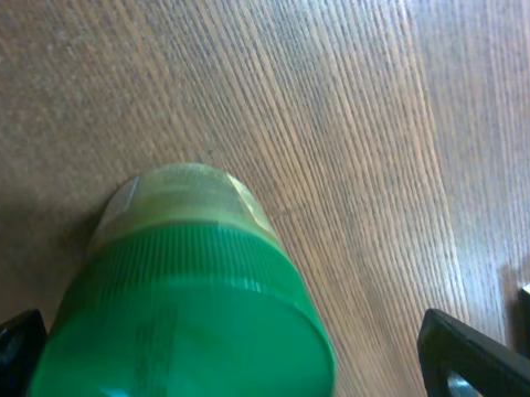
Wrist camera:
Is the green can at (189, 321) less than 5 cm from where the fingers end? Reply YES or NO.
YES.
